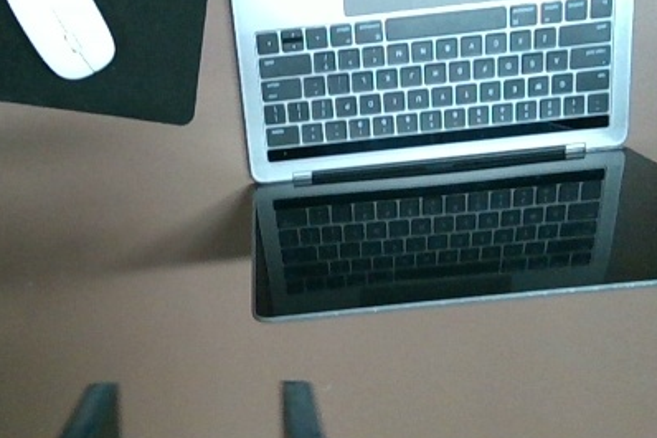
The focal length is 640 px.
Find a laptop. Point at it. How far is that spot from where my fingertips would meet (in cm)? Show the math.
Where the fingertips would meet: pixel (199, 417), depth ≈ 16.4 cm
Laptop: pixel (441, 27), depth ≈ 48.7 cm
Ahead = object depth - fingertip depth = 48.7 - 16.4 = 32.3 cm
Right of the fingertips ≈ 16.4 cm
Down from the fingertips ≈ -17.5 cm
Straight-line distance = √(ahead² + right² + down²) = √(32.3² + 16.4² + (-17.5)²) = 40.2 cm
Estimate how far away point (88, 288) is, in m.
0.554
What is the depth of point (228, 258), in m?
0.545
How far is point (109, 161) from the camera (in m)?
0.524
